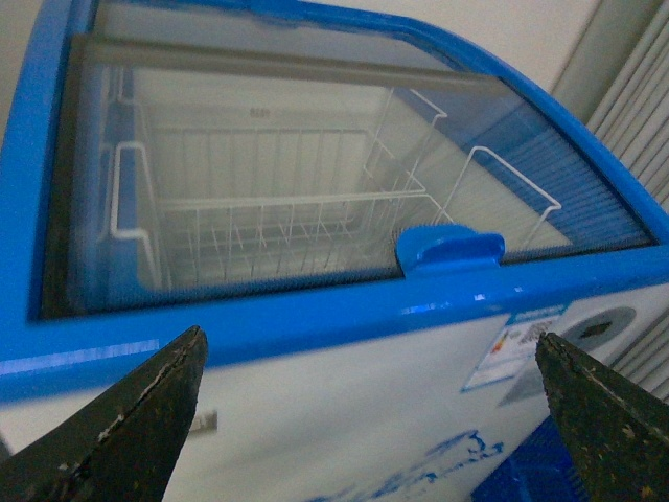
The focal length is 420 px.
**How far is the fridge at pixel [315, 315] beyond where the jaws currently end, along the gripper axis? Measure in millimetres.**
About 104 millimetres.

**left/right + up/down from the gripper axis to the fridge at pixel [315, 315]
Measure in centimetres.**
Shift 1.9 centimetres left and 7.2 centimetres down.

